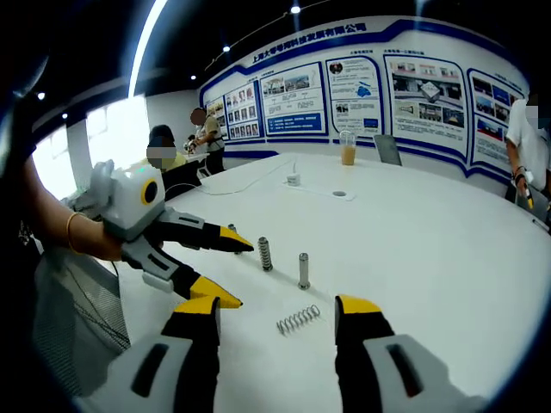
(1) What is the distance between the camera and the loose spring seen at 298,320 in centimeters?
Solution: 19.2 cm
(2) What is the distance between the camera and the bare metal pin seen at 303,269 in centimeters?
Solution: 22.0 cm
(3) What is the distance between the camera and the point at 198,261 in centimeters?
Solution: 30.7 cm
(4) What is the distance between the camera and the point at 264,88 in centimeters?
Solution: 249.8 cm
(5) What is the distance between the camera and the point at 396,93 in centimeters?
Solution: 133.6 cm
(6) What is the distance between the camera and the point at 340,223 in centimeters?
Solution: 38.0 cm
